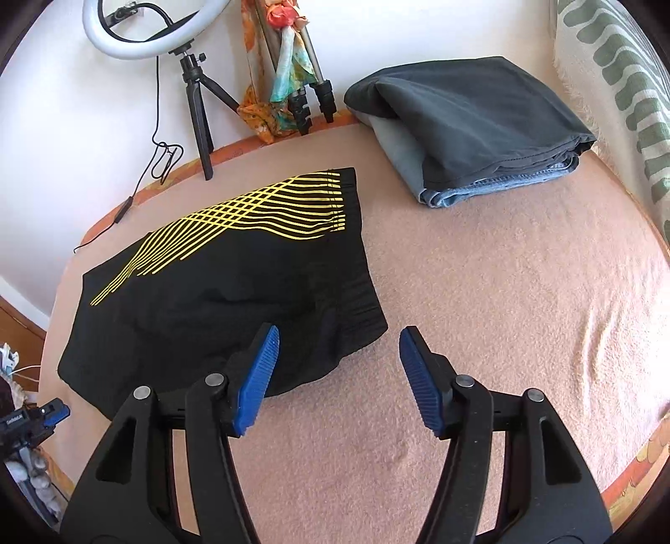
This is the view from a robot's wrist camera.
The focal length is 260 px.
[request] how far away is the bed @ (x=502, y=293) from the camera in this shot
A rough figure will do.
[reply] approximately 0.17 m
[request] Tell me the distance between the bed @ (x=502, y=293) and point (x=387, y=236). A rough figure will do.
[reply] approximately 0.11 m
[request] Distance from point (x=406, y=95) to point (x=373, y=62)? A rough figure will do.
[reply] approximately 0.23 m
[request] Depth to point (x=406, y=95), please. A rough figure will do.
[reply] approximately 0.20 m
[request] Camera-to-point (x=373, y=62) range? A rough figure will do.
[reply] approximately 0.34 m
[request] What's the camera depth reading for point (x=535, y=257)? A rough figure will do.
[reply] approximately 0.18 m
